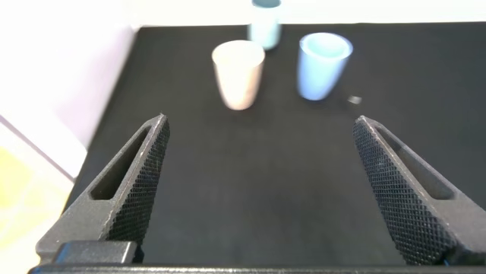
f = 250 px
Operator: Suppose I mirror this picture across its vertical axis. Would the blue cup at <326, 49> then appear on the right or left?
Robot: left
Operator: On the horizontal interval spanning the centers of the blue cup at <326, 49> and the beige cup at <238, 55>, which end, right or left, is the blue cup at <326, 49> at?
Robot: right
